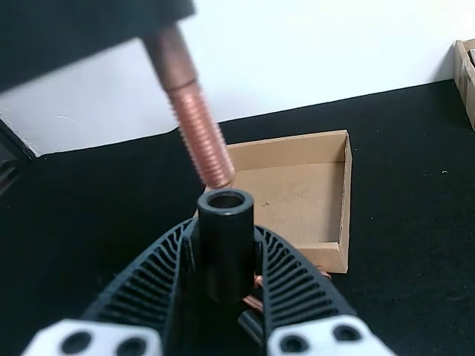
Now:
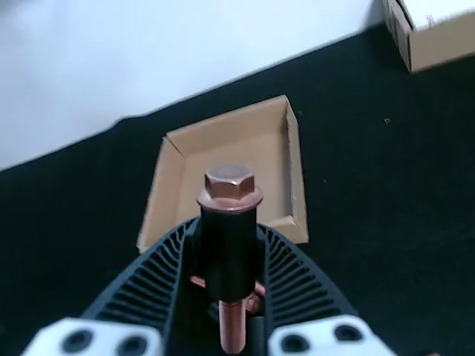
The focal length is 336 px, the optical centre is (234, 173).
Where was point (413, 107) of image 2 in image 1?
[472, 164]
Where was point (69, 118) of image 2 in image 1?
[136, 116]
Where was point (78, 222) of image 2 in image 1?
[125, 211]
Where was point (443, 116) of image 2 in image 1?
out of view
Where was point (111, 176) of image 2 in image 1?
[163, 175]
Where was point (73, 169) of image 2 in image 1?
[129, 162]
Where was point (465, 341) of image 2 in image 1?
out of view
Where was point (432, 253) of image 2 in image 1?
[472, 307]
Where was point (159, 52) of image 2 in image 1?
[231, 71]
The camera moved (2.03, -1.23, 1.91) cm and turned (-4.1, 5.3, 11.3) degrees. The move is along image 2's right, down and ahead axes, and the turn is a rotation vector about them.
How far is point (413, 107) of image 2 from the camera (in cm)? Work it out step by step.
In image 1: (472, 164)
Lens distortion: small
With the camera's turn undone = (472, 164) rotated by (4.1, -5.3, -11.3) degrees = (422, 100)
Parallax in x = 422 - 413 = 9 px, too small to triangulate
Estimated depth ≈ 33.2 cm
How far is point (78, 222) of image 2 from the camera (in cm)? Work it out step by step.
In image 1: (125, 211)
Lens distortion: small
With the camera's turn undone = (125, 211) rotated by (4.1, -5.3, -11.3) degrees = (98, 212)
Parallax in x = 98 - 78 = 20 px
Pixels from centre = 98 - 234 = -136 px
Depth = (focal length * move right - pixels from centre * move ahead) / parallax = (336 * 2.03 - (-136) * 1.91) / 20 = (682.08 - (-259.76)) / 20 = 941.84 / 20 = 47.1 cm
